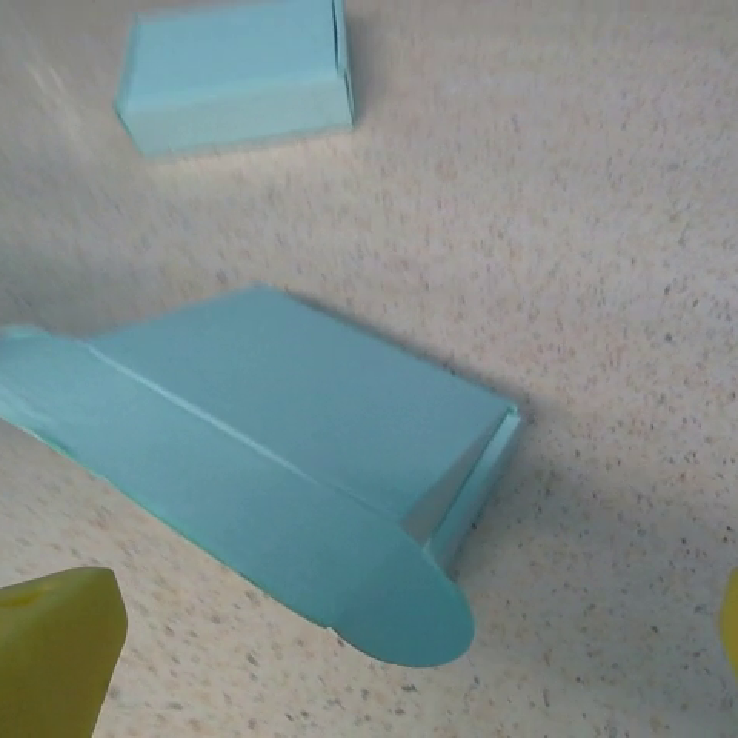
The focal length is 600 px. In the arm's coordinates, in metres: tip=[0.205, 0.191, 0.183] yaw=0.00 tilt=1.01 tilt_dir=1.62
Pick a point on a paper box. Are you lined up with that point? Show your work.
Paper box: at (226, 76)
Spot straight below the gripper: (442, 653)
Error right in the picture ≈ -0.132 m
Error up in the picture ≈ 0.352 m
Picture right, in the arm's axes = (cos(yaw), sin(yaw)) = (cos(0.00), sin(0.00)) = (1.000, 0.000)
Picture up, in the arm's axes = (-sin(yaw), cos(yaw)) = (0.000, 1.000)
Move = error right × picture right + error up × picture up = -0.132 × (1.000, 0.000) + 0.352 × (0.000, 1.000) = (-0.132, 0.352) m
New position = tip + move = (0.205, 0.191) + (-0.132, 0.352) = (0.073, 0.543) m
Length of the move = √((-0.132)² + 0.352²) = 0.376 m
Lined up (within 0.02 m)? 0.376 ≥ 0.02, so no
